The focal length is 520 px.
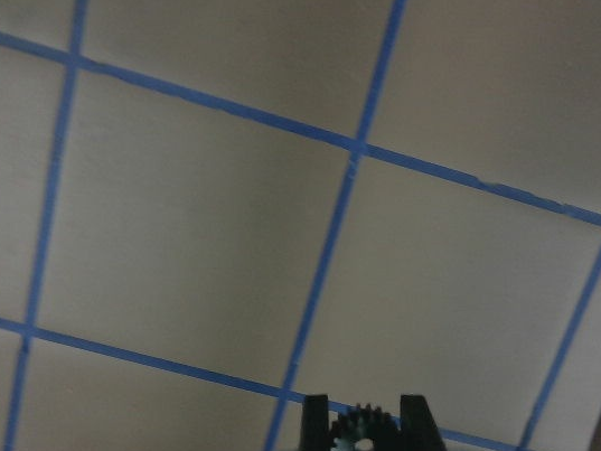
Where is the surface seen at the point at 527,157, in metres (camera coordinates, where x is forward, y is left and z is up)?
(0.432, -0.194, 0.058)

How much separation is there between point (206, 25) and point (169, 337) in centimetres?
27.2

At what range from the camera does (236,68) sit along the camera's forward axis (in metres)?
0.424

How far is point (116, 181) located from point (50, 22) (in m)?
0.132

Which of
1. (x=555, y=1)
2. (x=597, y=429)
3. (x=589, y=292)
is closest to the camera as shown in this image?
(x=555, y=1)

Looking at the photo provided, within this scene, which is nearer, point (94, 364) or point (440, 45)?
point (440, 45)

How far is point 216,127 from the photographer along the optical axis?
1.427 feet

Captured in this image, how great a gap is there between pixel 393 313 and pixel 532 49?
9.94 inches

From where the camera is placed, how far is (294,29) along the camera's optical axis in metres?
0.416

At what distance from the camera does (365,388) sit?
1.592ft

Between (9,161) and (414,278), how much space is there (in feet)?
1.181

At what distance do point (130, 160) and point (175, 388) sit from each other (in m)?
0.215

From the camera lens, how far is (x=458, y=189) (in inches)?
17.34

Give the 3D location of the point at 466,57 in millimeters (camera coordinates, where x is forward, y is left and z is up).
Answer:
(416, -134, 136)

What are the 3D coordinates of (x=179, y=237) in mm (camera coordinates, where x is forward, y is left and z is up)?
(457, 105, -11)

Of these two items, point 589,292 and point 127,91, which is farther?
point 589,292

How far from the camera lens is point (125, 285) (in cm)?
46.8

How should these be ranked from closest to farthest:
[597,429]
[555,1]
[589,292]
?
[555,1]
[589,292]
[597,429]

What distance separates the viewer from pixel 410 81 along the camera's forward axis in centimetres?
42.2

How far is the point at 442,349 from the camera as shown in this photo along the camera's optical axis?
47.4cm

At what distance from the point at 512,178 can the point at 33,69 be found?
40.5 cm

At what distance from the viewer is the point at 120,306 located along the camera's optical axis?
473 mm

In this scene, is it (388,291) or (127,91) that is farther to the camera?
(388,291)
